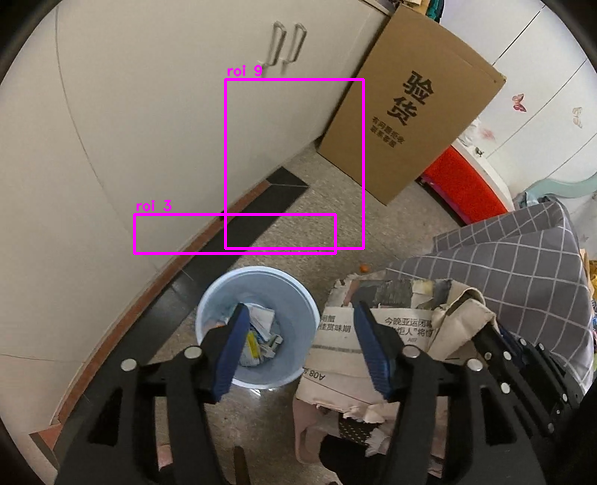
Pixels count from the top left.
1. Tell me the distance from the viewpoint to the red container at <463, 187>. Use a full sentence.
From where the picture was taken, the red container at <463, 187> is about 102.6 centimetres away.
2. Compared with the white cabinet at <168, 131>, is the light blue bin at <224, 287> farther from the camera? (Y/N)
Y
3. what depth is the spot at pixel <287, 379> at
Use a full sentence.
The estimated depth of the spot at pixel <287, 379> from the camera is 38.2 centimetres.
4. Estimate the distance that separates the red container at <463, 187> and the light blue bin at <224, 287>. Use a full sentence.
The distance from the red container at <463, 187> to the light blue bin at <224, 287> is 129.5 centimetres.
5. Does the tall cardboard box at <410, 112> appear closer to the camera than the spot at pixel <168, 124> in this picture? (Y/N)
N
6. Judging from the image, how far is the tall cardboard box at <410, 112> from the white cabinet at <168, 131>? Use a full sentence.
The real-world distance between the tall cardboard box at <410, 112> and the white cabinet at <168, 131> is approximately 79.0 centimetres.
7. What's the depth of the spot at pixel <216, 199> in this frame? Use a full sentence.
Along the camera's viewing axis, the spot at pixel <216, 199> is 60.5 centimetres out.
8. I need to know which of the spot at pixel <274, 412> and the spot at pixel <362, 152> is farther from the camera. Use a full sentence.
From the camera's viewpoint, the farther of the spot at pixel <274, 412> and the spot at pixel <362, 152> is the spot at pixel <362, 152>.
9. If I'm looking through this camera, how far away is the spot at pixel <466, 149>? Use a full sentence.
The distance between the camera and the spot at pixel <466, 149> comes out to 91.9 centimetres.
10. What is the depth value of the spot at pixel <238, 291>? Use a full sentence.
The z-distance from the camera to the spot at pixel <238, 291> is 54.1 centimetres.
